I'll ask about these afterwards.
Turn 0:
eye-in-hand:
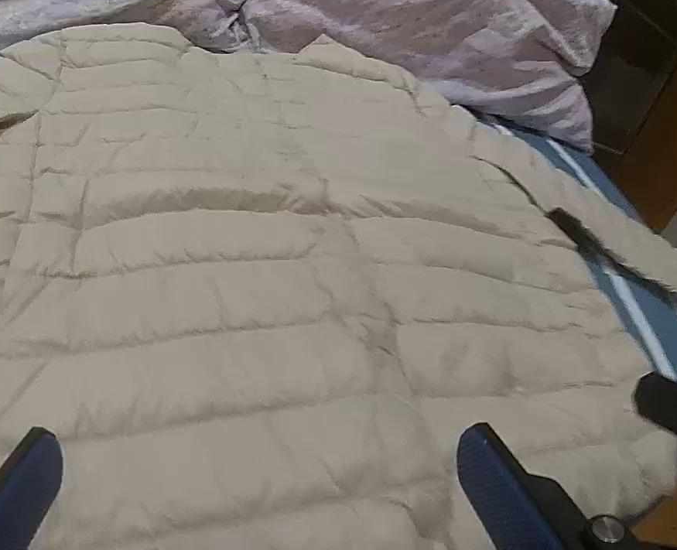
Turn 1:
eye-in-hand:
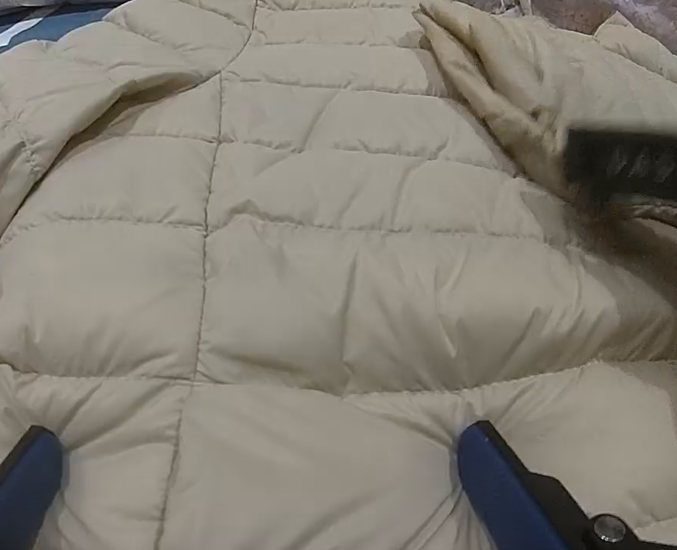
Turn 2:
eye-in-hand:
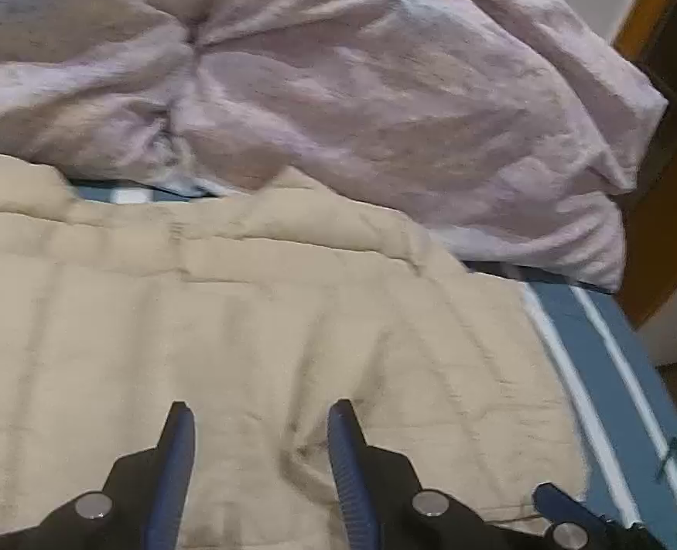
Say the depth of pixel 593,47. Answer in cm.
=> Around 43.8 cm.
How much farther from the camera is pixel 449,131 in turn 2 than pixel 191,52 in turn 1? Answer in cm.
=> 18.3 cm.
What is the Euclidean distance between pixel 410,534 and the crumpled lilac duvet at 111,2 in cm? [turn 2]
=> Around 35.2 cm.
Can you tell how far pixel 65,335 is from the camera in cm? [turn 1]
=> Around 9.7 cm.
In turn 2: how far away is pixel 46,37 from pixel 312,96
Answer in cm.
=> Around 20.9 cm.
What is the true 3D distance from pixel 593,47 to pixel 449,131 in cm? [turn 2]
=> Around 24.9 cm.
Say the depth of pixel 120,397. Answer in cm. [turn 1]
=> Around 9.0 cm.
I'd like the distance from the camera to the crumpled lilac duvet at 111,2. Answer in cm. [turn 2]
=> Around 26.9 cm.
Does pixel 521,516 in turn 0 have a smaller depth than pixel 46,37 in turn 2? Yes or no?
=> Yes.
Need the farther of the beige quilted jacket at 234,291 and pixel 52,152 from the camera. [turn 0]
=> Pixel 52,152.
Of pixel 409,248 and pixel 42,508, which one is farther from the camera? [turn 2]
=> Pixel 409,248.
